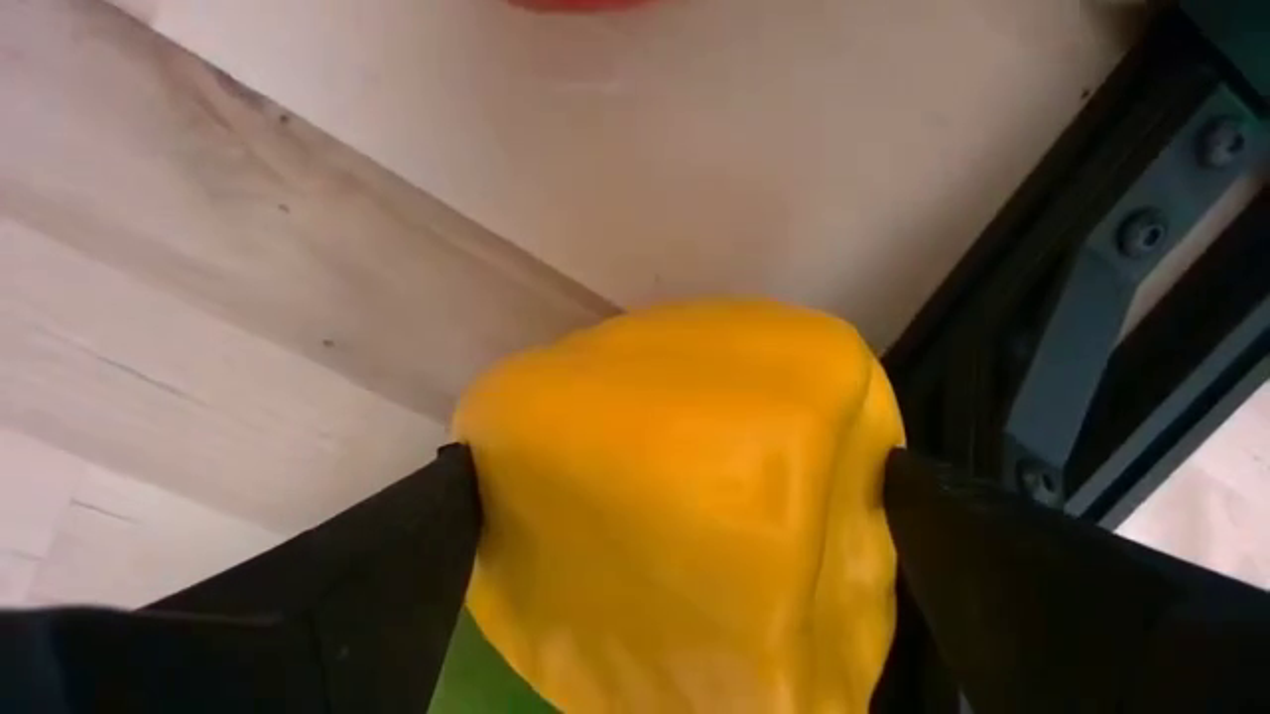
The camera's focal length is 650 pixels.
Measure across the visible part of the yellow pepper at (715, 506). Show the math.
Actual span ~ 6.5 cm
Opposite edges: (485, 506), (880, 506)
Span in the image = 880 - 485 = 395 px
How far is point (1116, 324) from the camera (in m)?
0.126
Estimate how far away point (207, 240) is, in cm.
12.7
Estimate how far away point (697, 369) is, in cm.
10.2
